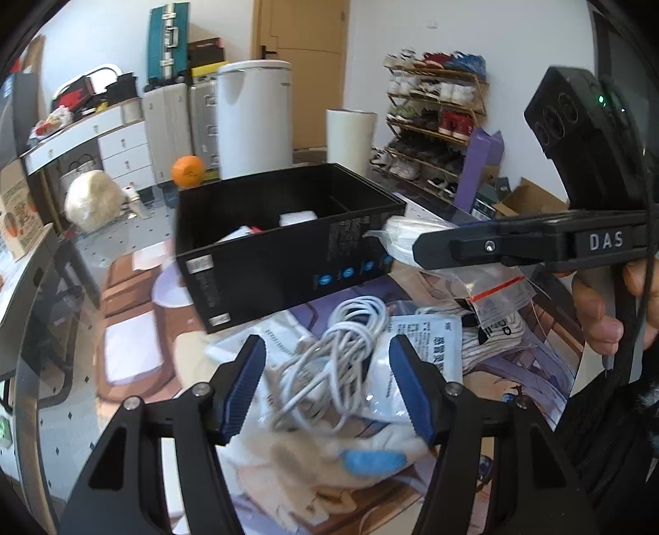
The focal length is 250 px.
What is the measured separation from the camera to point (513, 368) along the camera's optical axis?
0.157 m

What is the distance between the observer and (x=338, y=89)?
203.2 centimetres

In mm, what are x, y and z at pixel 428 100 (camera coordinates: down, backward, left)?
(-1053, -1186, -610)

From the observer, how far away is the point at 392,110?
145.9cm

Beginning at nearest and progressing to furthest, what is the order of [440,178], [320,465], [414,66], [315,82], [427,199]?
[320,465] < [427,199] < [414,66] < [440,178] < [315,82]

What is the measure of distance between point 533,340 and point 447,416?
7.80 inches

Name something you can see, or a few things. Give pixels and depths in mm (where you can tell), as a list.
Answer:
- cream cloth (313,461): 113 mm
- tangled white cable (342,358)

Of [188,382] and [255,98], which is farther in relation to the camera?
[255,98]

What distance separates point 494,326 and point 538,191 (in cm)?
143.6

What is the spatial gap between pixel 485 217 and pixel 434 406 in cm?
143.1

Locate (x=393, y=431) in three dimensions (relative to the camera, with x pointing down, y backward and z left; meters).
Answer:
(0.092, -0.123, -0.038)

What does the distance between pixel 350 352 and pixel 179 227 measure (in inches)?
5.88

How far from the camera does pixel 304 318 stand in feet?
0.635

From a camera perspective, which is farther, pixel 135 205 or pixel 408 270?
pixel 135 205

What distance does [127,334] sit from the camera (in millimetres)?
161

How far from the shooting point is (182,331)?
0.570 ft

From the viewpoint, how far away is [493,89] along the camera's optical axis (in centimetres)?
96.9

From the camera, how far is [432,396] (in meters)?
0.071
